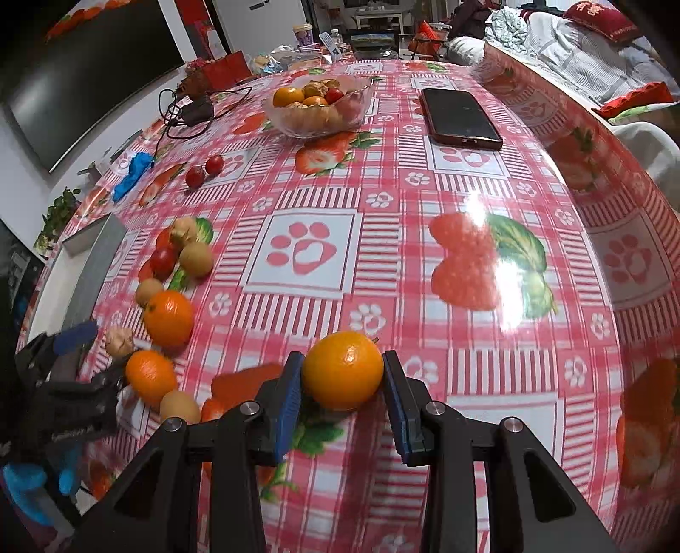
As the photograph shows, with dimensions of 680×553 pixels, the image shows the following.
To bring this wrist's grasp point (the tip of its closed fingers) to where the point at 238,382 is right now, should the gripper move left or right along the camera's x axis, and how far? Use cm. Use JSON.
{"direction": "left", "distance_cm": 5.9}

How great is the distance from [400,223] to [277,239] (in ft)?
0.281

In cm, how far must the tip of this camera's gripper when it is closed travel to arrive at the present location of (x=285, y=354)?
3.3

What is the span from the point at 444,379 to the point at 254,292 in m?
0.122

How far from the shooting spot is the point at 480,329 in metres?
0.126

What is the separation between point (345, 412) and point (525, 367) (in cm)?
9.8

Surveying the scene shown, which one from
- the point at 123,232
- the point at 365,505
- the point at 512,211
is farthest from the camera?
the point at 123,232

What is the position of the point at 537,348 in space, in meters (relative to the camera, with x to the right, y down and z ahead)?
(0.107, 0.031, 0.113)

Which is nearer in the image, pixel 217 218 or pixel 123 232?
pixel 217 218

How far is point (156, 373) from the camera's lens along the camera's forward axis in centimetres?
11.8

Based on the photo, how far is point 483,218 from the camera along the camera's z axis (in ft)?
0.527

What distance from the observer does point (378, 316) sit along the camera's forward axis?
0.140 meters

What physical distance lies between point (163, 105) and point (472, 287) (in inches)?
115.56

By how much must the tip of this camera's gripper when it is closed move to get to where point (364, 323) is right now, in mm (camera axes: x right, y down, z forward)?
(10, -19, 10)

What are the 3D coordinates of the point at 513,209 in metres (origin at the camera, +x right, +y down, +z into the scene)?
(0.128, -0.061, 0.160)

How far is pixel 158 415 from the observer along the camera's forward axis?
0.127 m

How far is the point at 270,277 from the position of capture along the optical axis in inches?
6.43

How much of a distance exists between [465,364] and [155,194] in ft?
1.266

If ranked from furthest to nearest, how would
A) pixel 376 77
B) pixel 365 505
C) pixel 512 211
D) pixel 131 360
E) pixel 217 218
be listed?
pixel 376 77
pixel 217 218
pixel 512 211
pixel 131 360
pixel 365 505

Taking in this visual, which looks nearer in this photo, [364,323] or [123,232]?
[364,323]

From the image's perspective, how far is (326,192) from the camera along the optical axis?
7.67 inches

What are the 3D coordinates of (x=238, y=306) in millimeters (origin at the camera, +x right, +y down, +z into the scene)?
(-66, 10, 157)

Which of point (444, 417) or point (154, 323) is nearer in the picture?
point (444, 417)

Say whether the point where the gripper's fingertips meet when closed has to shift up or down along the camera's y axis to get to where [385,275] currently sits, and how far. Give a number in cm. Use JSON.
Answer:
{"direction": "up", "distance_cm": 4.6}

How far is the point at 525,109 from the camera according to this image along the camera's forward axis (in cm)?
22.2

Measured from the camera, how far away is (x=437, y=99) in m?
0.250

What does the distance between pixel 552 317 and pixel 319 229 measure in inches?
6.39
